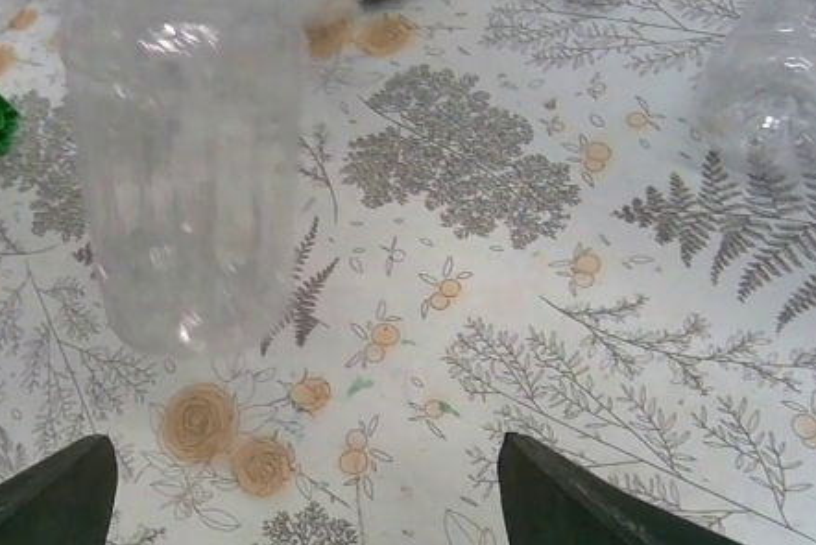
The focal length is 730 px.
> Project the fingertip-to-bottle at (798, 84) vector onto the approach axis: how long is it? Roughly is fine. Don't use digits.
Seventeen centimetres
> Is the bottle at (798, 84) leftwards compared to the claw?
No
